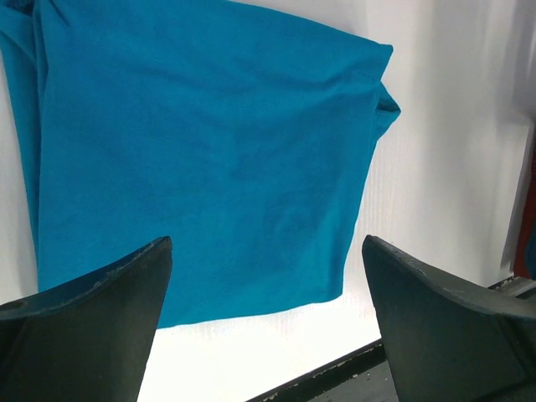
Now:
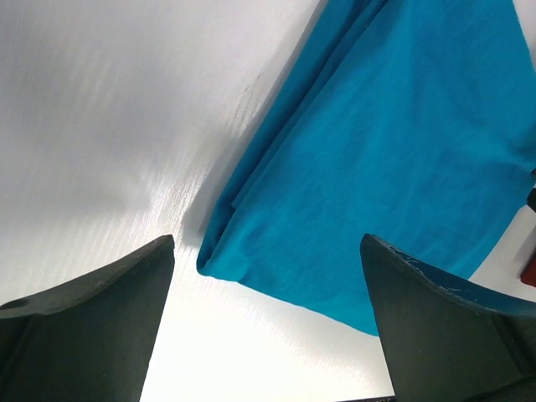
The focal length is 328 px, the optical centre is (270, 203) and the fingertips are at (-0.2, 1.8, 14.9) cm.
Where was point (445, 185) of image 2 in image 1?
[261, 157]
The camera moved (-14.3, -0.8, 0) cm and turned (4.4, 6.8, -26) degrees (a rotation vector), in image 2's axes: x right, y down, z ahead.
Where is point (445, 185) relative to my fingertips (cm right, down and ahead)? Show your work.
Same point in image 1: (261, 157)
Lens distortion: small
Corrected for the turn = (261, 157) rotated by (-4.4, -6.8, 26) degrees = (239, 173)
Parallax in x = 239 - 445 = -206 px
Pixels from centre = 239 - 270 = -31 px
Depth = (focal length * move right - pixels from centre * move ahead) / parallax = (328 * (-14.3) - (-31) * 0) / (-206) = (-4690.4 - 0) / (-206) = -4690.4 / (-206) = 22.8 cm
Right of the camera = (x - centre x) * depth / focal length = (445 - 270) * 22.8 / 328 = 12.2 cm
Down from the camera = (y - centre y) * depth / focal length = (185 - 203) * 22.8 / 328 = -1.3 cm
From the fingertips = (right, down, depth) - fingertips = (12.2, -1.3, 22.8) - (-0.2, 1.8, 14.9) = (12.4, -3.1, 7.9) cm
Between the fingers? no
